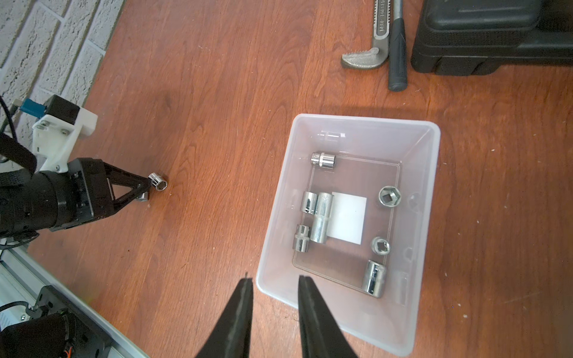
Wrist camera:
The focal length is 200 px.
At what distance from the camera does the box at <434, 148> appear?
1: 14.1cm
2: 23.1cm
1: 14.1cm

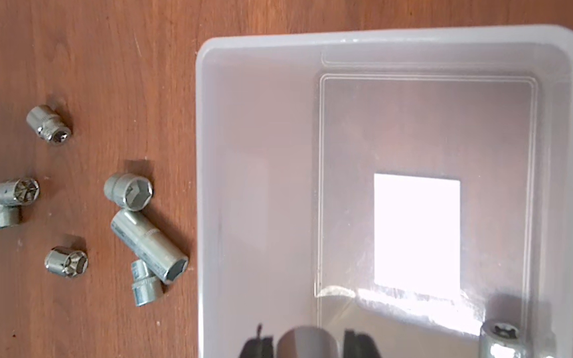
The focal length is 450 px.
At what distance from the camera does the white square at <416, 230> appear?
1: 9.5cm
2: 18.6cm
2: 18.6cm

